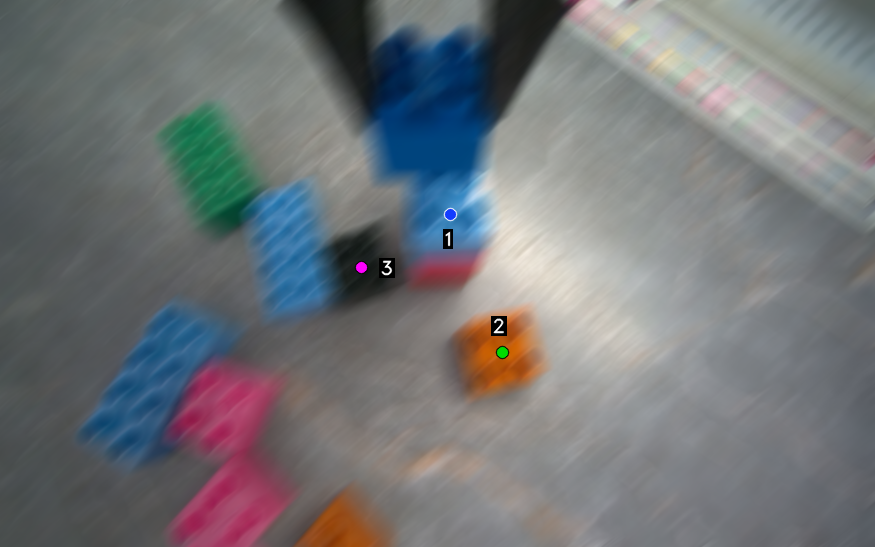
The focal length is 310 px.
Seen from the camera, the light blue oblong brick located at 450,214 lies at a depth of 12 centimetres.
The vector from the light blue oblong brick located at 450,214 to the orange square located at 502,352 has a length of 7 centimetres.
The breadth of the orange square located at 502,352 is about 3 centimetres.
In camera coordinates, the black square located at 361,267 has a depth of 16 centimetres.
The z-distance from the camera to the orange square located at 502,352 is 14 centimetres.
